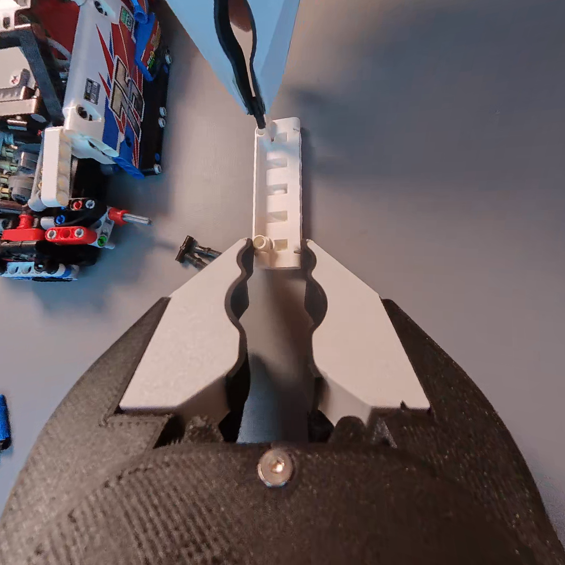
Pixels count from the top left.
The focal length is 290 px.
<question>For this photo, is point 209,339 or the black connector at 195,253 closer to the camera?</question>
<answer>point 209,339</answer>
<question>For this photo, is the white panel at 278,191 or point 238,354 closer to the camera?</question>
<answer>point 238,354</answer>
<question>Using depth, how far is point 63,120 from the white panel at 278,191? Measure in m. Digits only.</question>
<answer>0.112</answer>
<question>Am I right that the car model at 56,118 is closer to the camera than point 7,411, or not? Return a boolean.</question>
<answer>True</answer>
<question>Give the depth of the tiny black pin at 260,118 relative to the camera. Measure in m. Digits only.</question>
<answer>0.152</answer>
